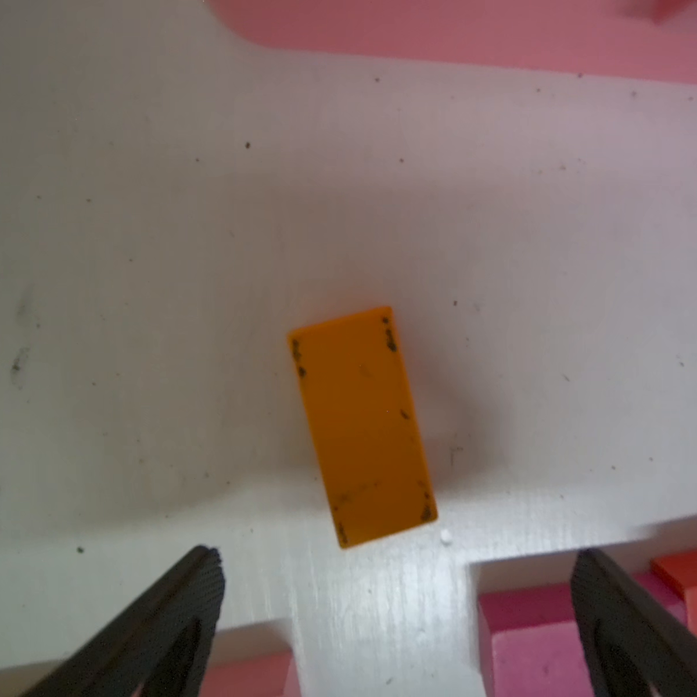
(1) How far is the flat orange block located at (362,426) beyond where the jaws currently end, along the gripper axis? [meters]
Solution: 0.021 meters
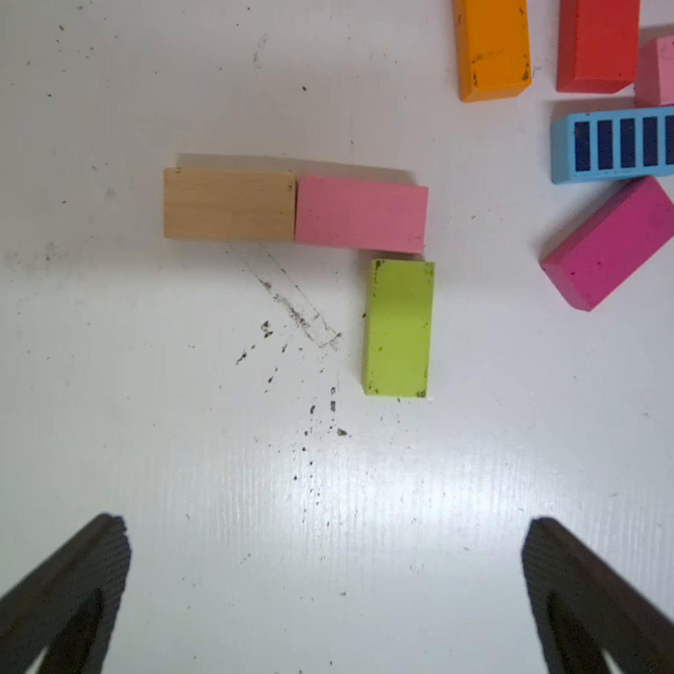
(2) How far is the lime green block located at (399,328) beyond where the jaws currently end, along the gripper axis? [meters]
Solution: 0.102 meters
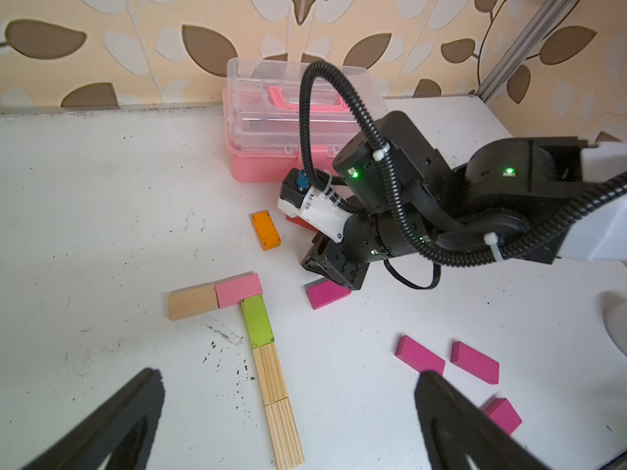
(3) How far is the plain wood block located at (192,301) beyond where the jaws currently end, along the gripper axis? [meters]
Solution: 0.201 meters
